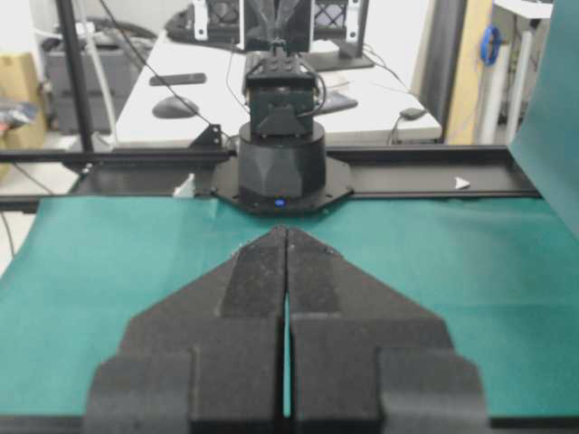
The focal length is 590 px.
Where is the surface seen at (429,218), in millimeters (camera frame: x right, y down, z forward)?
(189, -9, 775)

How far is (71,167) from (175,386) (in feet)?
3.01

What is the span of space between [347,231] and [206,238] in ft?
0.58

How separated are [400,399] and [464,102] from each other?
228.0 cm

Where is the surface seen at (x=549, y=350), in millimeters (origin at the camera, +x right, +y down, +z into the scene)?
(247, 117, 551)

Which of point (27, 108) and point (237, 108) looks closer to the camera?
point (237, 108)

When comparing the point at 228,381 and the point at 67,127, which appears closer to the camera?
the point at 228,381

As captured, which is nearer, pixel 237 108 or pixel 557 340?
pixel 557 340

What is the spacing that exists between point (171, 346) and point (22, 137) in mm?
3332

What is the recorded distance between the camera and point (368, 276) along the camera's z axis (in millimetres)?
115

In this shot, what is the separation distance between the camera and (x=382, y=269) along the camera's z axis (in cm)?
67.3

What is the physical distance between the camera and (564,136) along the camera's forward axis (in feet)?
2.27

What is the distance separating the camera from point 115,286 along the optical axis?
2.102ft

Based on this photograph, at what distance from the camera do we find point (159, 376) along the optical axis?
0.08 m

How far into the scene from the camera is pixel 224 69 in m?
1.43

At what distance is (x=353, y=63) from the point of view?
4.760 feet

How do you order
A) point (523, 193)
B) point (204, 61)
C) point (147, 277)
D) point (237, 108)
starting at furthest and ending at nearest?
point (204, 61)
point (237, 108)
point (523, 193)
point (147, 277)

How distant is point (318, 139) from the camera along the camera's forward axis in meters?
0.76

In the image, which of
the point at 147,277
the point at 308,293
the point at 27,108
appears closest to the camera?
the point at 308,293

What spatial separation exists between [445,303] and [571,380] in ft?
0.47

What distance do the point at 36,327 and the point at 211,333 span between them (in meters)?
0.55

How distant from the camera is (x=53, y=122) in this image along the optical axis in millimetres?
3459

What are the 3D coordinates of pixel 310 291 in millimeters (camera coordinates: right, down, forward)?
(5, 12, 108)
